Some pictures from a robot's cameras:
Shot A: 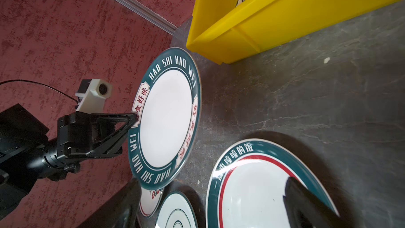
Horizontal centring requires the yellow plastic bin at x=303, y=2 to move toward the left.
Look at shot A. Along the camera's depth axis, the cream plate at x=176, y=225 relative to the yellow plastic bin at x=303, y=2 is farther.
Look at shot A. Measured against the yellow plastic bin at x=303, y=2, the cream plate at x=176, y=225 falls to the left in the image.
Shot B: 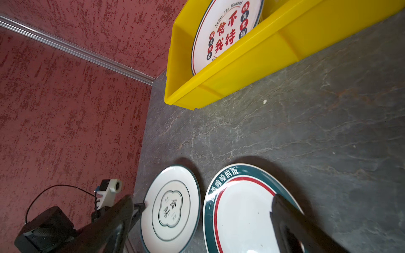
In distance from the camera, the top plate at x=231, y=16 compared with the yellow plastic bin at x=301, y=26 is farther.
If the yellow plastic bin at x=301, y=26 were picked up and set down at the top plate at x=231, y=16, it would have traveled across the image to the left.
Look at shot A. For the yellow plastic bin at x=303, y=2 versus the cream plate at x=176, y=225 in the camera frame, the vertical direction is up.
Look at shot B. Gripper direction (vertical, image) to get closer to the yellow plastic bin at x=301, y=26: up.
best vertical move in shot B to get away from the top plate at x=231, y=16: down
